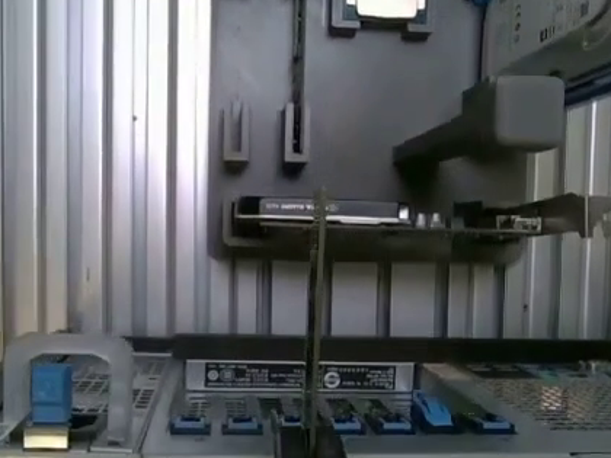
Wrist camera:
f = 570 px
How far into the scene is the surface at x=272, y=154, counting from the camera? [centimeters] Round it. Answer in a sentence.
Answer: Relative to the camera, the surface at x=272, y=154 sits at a depth of 36 cm.
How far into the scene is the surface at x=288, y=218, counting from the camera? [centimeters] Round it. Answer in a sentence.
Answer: Relative to the camera, the surface at x=288, y=218 sits at a depth of 29 cm.
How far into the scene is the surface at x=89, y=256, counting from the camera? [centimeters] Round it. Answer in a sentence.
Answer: Relative to the camera, the surface at x=89, y=256 sits at a depth of 35 cm.
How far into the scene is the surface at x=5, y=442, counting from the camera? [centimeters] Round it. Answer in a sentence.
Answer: Relative to the camera, the surface at x=5, y=442 sits at a depth of 19 cm.
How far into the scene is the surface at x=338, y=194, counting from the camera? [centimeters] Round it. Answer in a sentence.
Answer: Relative to the camera, the surface at x=338, y=194 sits at a depth of 37 cm.
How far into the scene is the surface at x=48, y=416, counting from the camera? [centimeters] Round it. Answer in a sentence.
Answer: Relative to the camera, the surface at x=48, y=416 sits at a depth of 19 cm.
